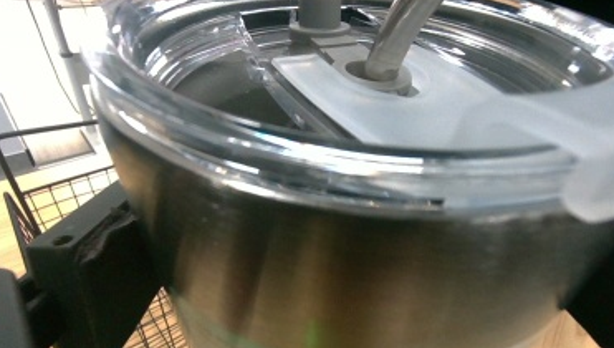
> ok so the point at [28, 32] and the point at [78, 73], which one is further away from the camera in this shot
The point at [28, 32]
> In this photo, does the point at [75, 154] lie less than 3 meters from the point the shot was taken from? Return a boolean.
True
> Tell me the distance between the camera and the point at [10, 77]. Roughly is fine.
2.5 meters
> Along the viewing direction, how far away is the point at [47, 62]? Roughly is fine.
2.5 meters
> Depth-wise, which is further back, the point at [63, 111] or the point at [22, 30]?
The point at [22, 30]
